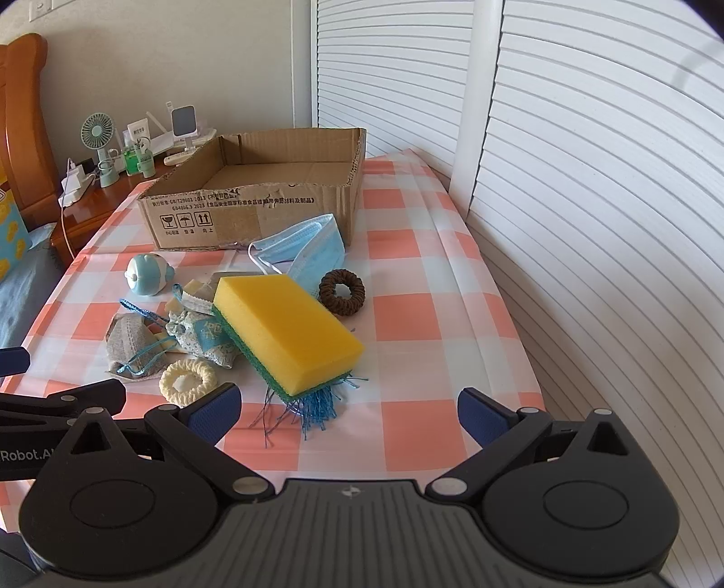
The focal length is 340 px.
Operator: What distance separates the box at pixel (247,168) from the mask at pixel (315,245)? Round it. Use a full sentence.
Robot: The box at pixel (247,168) and the mask at pixel (315,245) sit about 12 inches from each other.
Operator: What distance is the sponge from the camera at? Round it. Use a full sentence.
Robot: The distance between the lens and the sponge is 8 inches.
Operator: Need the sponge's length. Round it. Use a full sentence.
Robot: Measured along its longest side, the sponge is about 4 inches.
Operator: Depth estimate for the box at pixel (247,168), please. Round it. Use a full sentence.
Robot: The range from the camera to the box at pixel (247,168) is 21 inches.
